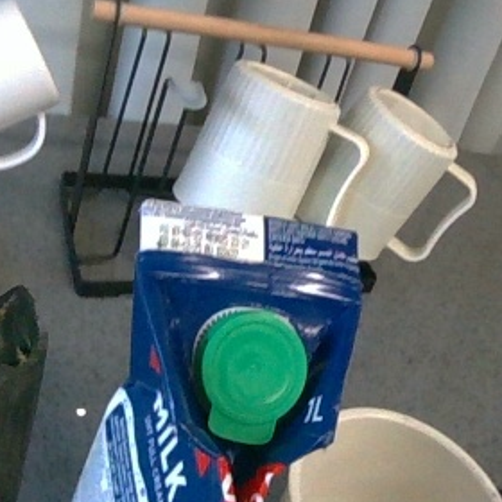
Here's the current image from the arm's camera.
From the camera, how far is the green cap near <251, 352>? about 7.1 in
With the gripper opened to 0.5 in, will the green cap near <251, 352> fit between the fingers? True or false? false
